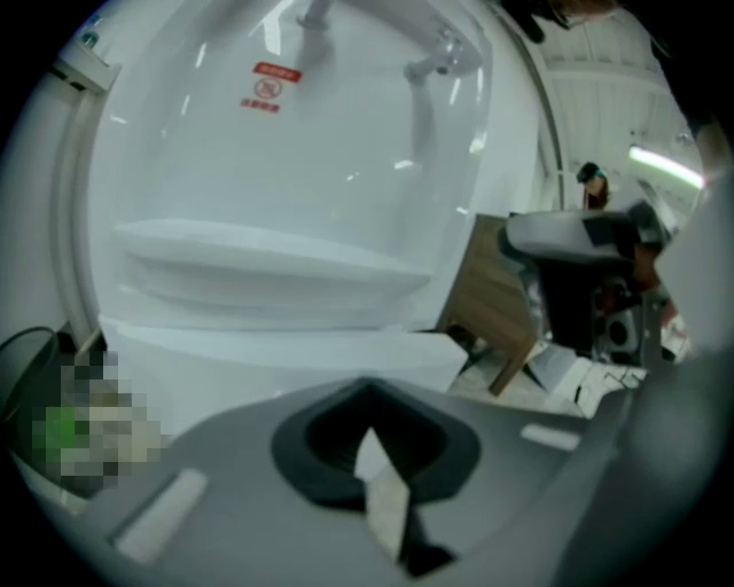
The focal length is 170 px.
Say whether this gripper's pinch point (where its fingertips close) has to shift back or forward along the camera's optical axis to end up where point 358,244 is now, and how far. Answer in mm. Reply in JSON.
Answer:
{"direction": "forward", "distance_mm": 35}

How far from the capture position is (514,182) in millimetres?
841

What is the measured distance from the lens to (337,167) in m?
0.113

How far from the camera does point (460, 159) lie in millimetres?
140

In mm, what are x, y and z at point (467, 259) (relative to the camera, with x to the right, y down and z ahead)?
(491, -166, 789)

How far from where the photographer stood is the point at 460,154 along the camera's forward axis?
0.139m

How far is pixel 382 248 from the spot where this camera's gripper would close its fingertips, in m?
0.107

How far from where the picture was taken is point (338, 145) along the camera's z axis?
0.106 metres

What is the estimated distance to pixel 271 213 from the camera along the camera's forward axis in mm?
104

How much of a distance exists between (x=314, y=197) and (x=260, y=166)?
1.70 inches

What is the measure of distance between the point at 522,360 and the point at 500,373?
0.117 meters

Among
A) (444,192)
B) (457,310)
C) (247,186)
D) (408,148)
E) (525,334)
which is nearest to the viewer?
(247,186)

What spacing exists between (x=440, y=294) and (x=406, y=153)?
0.781 m

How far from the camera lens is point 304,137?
9.3 centimetres

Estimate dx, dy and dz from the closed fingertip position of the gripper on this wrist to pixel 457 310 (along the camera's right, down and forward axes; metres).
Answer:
(0.444, 0.035, 0.721)

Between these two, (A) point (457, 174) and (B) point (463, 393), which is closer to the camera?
(A) point (457, 174)

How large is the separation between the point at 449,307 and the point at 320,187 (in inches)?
35.35

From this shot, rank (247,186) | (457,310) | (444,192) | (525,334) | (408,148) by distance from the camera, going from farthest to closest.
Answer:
(457,310), (525,334), (444,192), (408,148), (247,186)

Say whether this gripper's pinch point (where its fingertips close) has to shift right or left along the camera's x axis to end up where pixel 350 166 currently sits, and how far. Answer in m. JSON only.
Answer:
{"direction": "left", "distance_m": 0.022}

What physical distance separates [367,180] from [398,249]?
71 millimetres

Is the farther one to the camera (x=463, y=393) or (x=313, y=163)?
(x=463, y=393)

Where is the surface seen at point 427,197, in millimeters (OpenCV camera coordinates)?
(60, -98, 159)

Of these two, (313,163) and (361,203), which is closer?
(313,163)

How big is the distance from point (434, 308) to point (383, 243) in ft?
2.528

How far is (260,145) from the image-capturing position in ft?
0.269

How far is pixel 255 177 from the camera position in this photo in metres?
0.089

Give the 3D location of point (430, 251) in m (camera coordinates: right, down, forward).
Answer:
(0.064, -0.043, 0.171)
